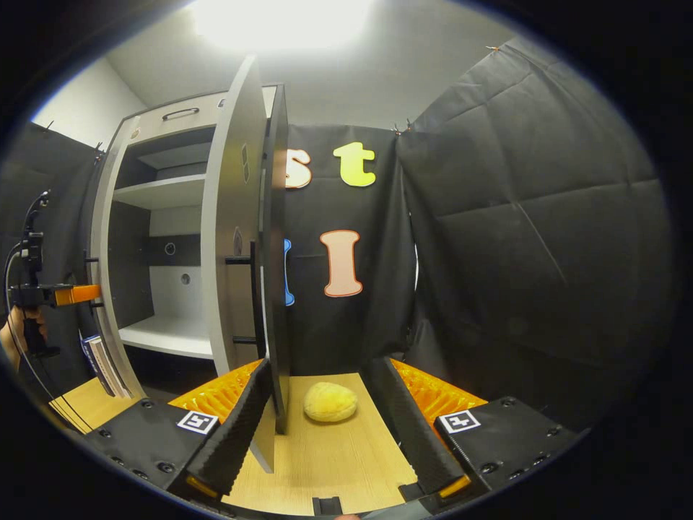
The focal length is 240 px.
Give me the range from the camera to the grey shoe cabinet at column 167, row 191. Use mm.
roughly 445mm
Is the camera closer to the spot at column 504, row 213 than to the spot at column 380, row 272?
yes
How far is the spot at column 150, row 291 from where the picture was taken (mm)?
roughly 599mm
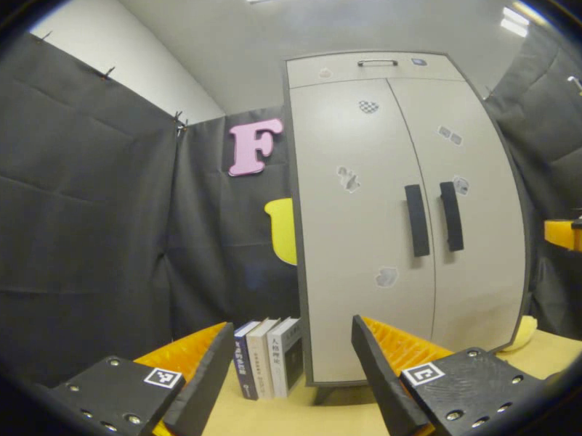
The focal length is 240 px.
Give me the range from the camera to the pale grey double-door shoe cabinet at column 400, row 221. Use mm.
roughly 451mm
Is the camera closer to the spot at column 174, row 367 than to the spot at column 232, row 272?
yes
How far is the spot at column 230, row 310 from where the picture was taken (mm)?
roughly 1073mm
